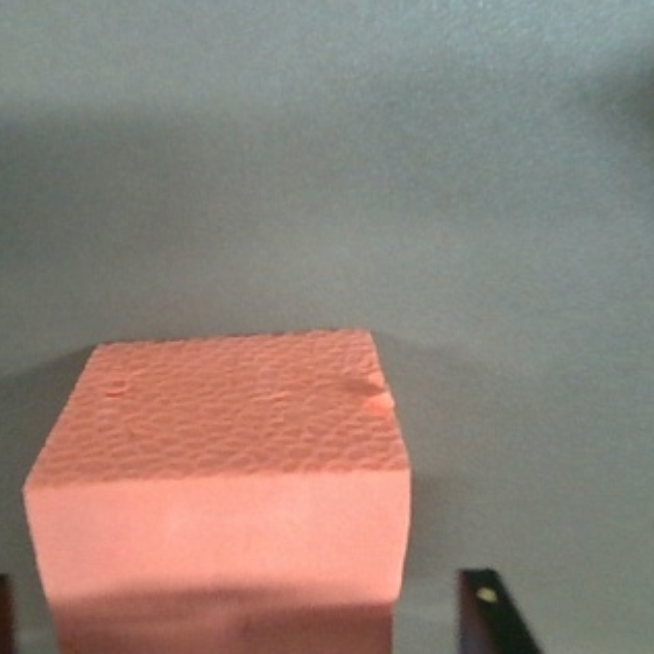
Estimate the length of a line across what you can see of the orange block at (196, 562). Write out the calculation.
Actual size ~ 5.6 cm
Edges: (38, 569), (404, 554)
Apparent size = sqrt((404 - 38)**2 + (569 - 554)**2) = 366 px
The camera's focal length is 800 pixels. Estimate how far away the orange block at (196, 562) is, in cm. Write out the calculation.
Depth = focal length * actual size / apparent size = 800 * 5.6 / 366 = 12.2 cm
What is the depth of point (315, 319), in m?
0.17
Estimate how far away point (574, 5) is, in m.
0.16
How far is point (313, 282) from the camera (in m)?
0.17
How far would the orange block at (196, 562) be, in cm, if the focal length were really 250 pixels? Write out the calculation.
Depth = focal length * actual size / apparent size = 250 * 5.6 / 366 = 3.8 cm
